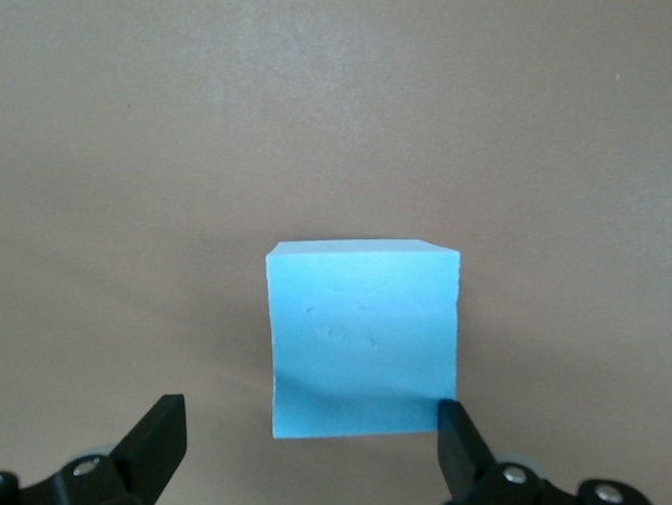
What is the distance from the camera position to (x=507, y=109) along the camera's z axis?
185 millimetres

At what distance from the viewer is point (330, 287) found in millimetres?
137

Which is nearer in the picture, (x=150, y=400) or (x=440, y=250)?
(x=440, y=250)

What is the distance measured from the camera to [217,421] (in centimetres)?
20.6

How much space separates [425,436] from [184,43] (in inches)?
8.26

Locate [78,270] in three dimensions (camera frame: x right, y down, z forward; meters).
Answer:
(-0.121, 0.009, 0.202)

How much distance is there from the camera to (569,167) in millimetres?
187

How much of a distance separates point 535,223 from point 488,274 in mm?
31

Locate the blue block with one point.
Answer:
(365, 340)

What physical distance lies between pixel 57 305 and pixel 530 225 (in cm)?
22.2

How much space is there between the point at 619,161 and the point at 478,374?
0.373 ft

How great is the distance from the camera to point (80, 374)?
207mm

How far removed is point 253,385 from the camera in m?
0.20

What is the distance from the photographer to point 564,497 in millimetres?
101

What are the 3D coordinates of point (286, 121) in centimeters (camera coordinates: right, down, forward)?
(-2.2, -5.8, 19.1)

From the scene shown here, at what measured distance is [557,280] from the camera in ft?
0.63

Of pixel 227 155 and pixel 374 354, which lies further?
pixel 227 155
